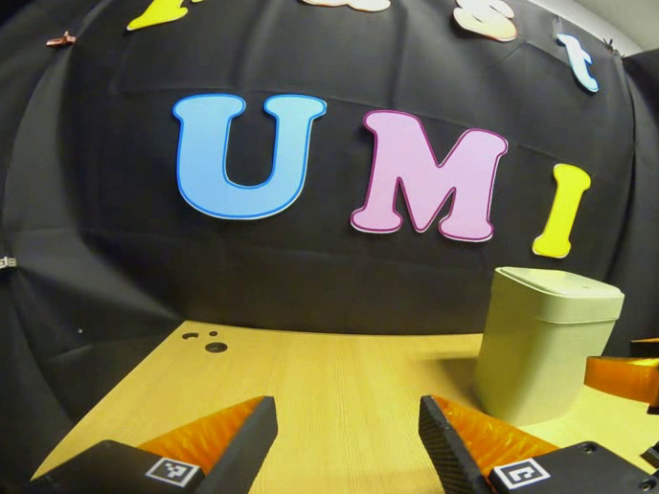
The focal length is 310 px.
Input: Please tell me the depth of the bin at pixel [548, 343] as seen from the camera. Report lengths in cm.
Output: 32.6
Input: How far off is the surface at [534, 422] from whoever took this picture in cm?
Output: 35.4
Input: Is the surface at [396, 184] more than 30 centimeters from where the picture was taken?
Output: Yes.
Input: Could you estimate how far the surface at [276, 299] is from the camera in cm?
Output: 73.4
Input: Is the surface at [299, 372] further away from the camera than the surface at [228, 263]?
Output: No.
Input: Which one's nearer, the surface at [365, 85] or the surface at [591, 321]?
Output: surface at [591, 321]
